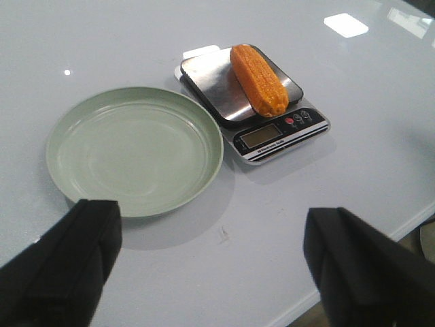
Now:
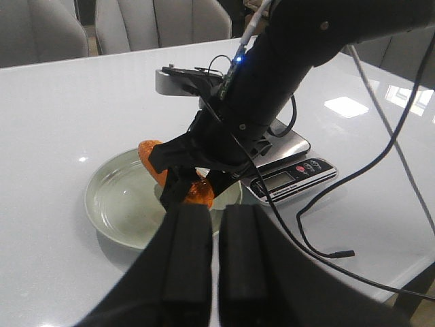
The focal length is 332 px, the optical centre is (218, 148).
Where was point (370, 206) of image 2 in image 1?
[359, 163]
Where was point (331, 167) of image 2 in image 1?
[322, 119]
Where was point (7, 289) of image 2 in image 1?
out of view
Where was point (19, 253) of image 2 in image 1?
out of view
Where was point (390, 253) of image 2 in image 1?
[373, 216]
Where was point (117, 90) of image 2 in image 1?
[86, 12]
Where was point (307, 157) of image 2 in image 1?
[298, 106]
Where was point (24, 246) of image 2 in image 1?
out of view
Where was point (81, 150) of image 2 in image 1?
[44, 90]
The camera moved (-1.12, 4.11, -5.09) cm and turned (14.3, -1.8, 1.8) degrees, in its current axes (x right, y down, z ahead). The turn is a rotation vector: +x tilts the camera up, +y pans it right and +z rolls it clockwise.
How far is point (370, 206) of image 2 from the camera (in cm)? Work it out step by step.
Same point in image 1: (359, 163)
Lens distortion: small
Without the rotation = (359, 163) rotated by (-14.3, 1.8, -1.8) degrees = (380, 245)
Disparity in y = 245 - 206 = 39 px
Pixels from centre = 245 - 148 = 97 px
Depth = (focal length · move down - pixels from centre · move ahead) / disparity = (332 · 4.11 - 97 · (-5.09)) / 39 = (1364.52 - (-493.73)) / 39 = 1858.25 / 39 = 47.6 cm
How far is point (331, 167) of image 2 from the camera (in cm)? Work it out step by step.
Same point in image 1: (322, 119)
Lens distortion: small
Without the rotation = (322, 119) rotated by (-14.3, 1.8, -1.8) degrees = (335, 199)
Disparity in y = 199 - 167 = 32 px
Pixels from centre = 199 - 148 = 51 px
Depth = (focal length · move down - pixels from centre · move ahead) / disparity = (332 · 4.11 - 51 · (-5.09)) / 32 = (1364.52 - (-259.59)) / 32 = 1624.11 / 32 = 50.8 cm
